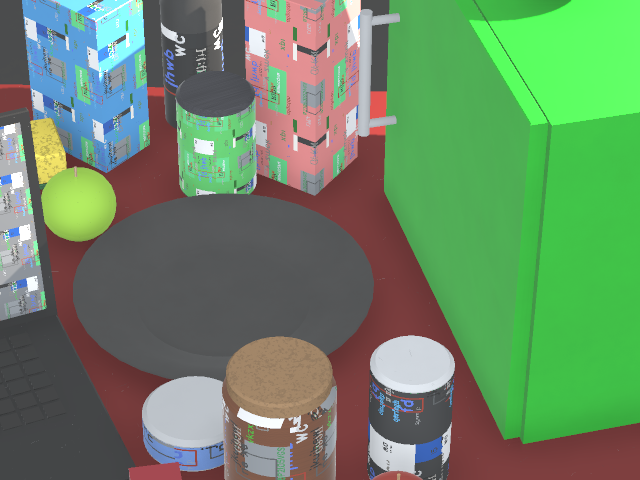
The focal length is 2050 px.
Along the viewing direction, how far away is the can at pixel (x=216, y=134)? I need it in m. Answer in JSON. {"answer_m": 1.89}
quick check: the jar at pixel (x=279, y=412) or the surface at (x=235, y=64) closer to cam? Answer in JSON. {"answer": "jar at pixel (x=279, y=412)"}
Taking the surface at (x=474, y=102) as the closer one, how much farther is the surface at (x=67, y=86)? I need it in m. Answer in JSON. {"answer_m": 0.33}
